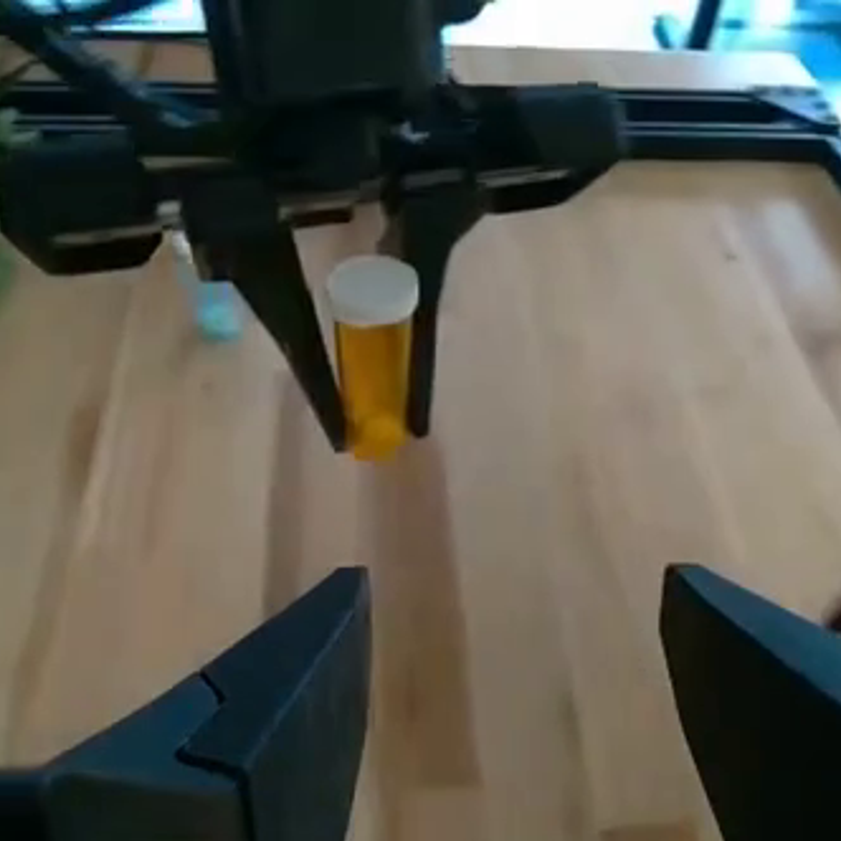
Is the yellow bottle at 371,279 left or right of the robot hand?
Left, no doubt.
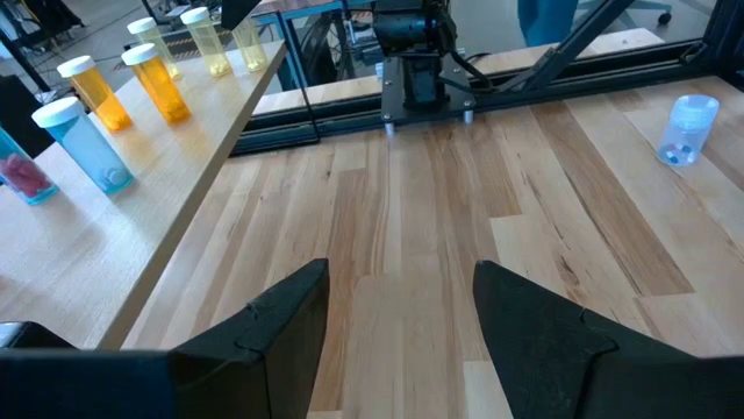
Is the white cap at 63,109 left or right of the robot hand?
Left, no doubt.
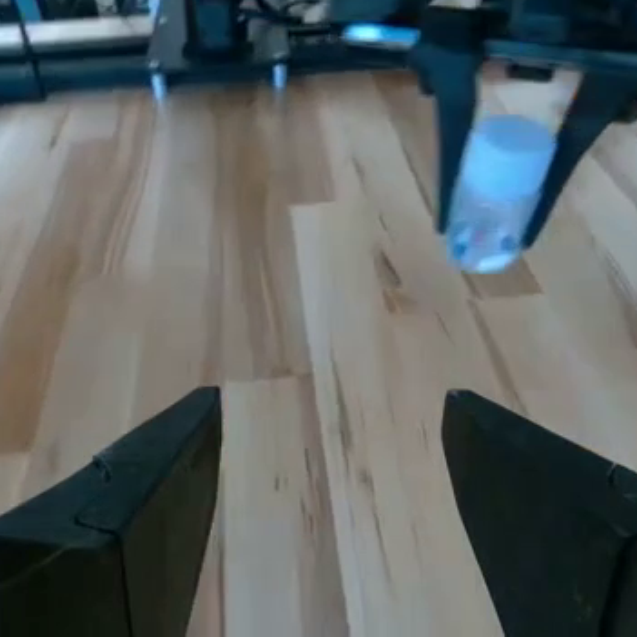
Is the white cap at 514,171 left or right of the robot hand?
Right, no doubt.
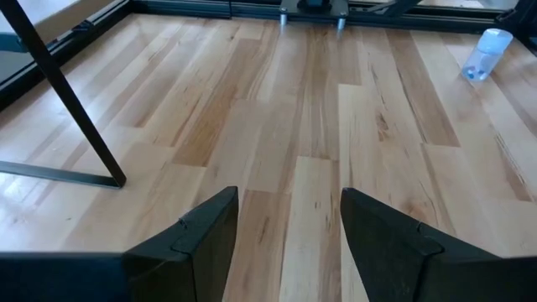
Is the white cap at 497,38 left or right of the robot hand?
Right, no doubt.
